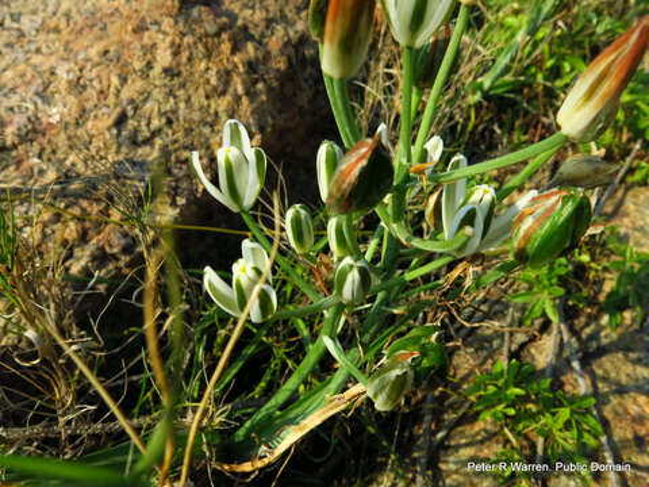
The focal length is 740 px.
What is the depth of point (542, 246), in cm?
16.5
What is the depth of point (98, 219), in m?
0.223
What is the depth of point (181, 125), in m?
0.237
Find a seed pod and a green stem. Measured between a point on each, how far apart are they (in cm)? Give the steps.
Seed pod: at (361, 177), depth ≈ 15.3 cm
Green stem: at (502, 160), depth ≈ 15.8 cm
Difference in the image plane ≈ 3.1 cm
Depth difference = 15.8 − 15.3 = 0.5 cm
Straight-line distance = √(difference in the image plane² + depth difference²) = √(3.1² + 0.5²) = 3.1 cm
